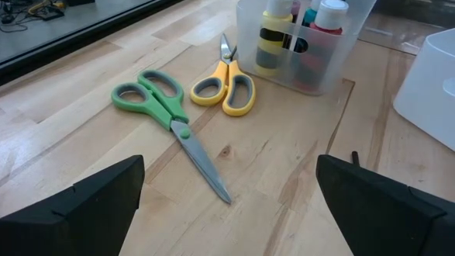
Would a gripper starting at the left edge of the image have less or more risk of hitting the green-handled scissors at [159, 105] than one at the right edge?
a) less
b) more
b
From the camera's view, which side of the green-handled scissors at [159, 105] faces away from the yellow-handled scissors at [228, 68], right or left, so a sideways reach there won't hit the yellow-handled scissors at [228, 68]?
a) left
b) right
a
